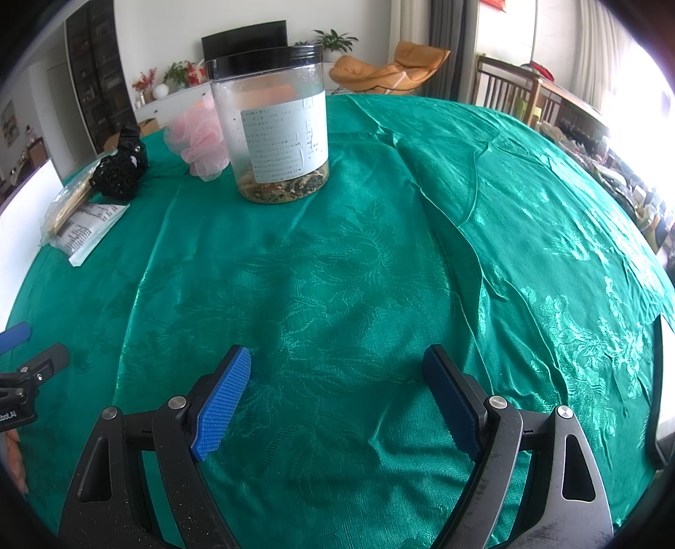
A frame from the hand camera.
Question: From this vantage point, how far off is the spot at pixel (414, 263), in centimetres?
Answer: Somewhere near 15.3 centimetres.

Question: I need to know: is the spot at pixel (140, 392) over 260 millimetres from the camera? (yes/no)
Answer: No.

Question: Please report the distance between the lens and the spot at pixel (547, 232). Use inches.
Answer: Roughly 7.0 inches.

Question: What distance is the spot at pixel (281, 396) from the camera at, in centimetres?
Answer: 10.8 centimetres, roughly.

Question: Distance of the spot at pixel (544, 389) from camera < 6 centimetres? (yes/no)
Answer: No.

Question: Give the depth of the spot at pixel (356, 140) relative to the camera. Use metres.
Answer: Maybe 0.267 metres.

